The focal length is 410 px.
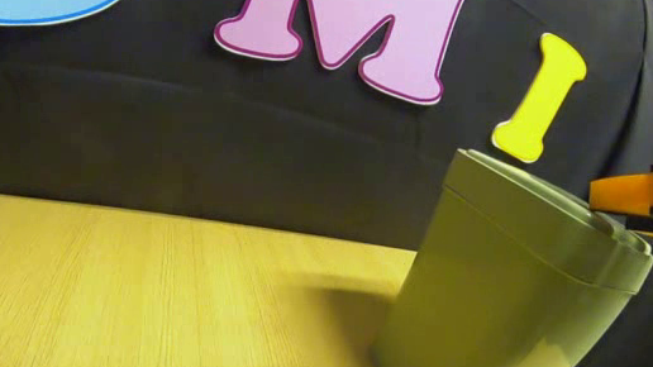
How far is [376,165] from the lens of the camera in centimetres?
67.5

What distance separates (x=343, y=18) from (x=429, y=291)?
1.345ft

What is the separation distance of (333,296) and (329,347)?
0.401 feet

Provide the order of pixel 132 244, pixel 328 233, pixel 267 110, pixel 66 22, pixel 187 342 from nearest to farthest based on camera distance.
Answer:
pixel 187 342, pixel 66 22, pixel 132 244, pixel 267 110, pixel 328 233

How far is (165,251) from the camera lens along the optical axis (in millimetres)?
536

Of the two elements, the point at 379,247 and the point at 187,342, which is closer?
the point at 187,342

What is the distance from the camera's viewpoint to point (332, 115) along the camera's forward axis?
611mm

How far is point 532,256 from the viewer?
0.292 m

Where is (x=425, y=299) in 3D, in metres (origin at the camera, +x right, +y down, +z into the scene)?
(0.112, 0.130, 0.412)

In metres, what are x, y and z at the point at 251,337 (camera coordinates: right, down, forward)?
(-0.079, 0.196, 0.422)

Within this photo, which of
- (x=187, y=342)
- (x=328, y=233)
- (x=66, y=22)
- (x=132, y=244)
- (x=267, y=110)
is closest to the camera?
(x=187, y=342)

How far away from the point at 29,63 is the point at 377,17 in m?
0.484

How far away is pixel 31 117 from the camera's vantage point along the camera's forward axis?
46.4 centimetres

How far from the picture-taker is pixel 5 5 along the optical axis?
363 mm

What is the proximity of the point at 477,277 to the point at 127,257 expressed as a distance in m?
0.430

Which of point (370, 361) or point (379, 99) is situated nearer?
point (370, 361)

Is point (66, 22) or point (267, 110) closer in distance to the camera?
point (66, 22)

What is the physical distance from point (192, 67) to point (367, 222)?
1.356ft

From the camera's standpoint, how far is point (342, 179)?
2.222 ft

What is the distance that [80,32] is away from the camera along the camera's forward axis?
43.3 centimetres

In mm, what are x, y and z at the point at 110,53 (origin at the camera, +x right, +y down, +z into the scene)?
(-263, -212, 466)

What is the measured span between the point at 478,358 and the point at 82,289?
43.2cm

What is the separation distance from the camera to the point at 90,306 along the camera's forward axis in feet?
1.197
